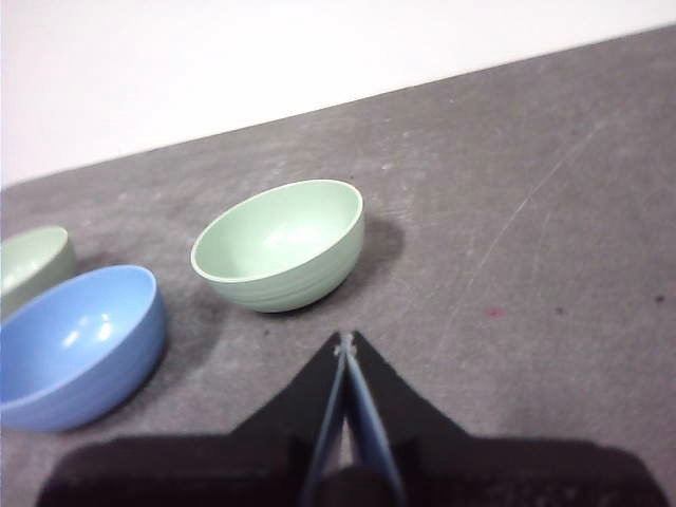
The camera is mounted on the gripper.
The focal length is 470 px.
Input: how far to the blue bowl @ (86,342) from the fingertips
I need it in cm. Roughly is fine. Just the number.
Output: 32
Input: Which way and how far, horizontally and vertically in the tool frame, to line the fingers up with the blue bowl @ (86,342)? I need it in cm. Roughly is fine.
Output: 20 to the left, 13 down
